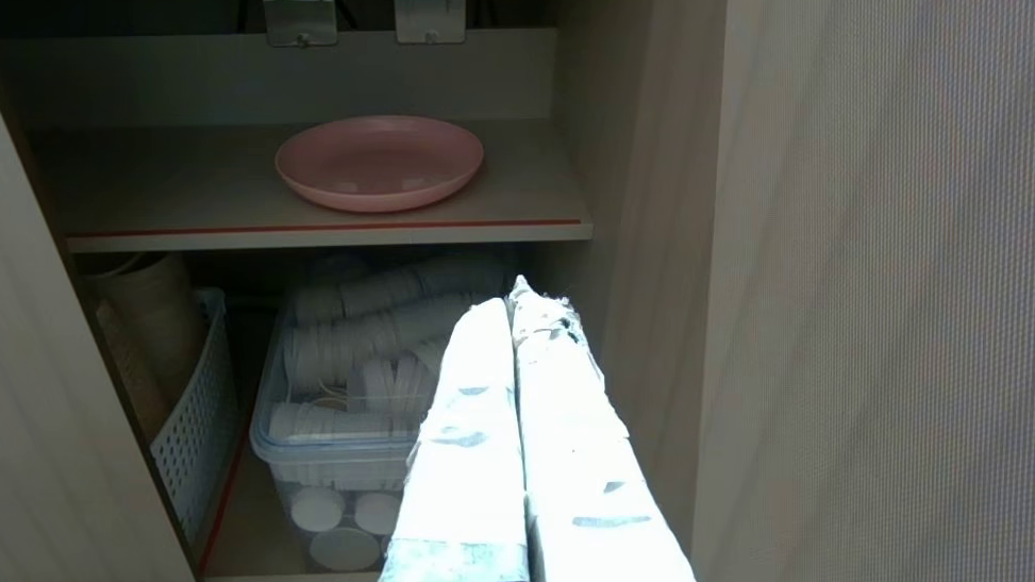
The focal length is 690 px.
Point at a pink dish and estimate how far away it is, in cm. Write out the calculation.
Pixel: (364, 163)
Endpoints: (276, 164), (480, 164)
Apparent span = 480 - 276 = 204 px
Actual span ≈ 19.4 cm
Depth = focal length * actual span / apparent span = 690 * 19.4 / 204 = 65.6 cm
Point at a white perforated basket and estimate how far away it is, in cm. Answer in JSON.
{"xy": [194, 445], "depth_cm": 81.3}
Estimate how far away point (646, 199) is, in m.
0.45
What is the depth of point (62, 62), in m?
0.75
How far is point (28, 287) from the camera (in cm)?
47.7
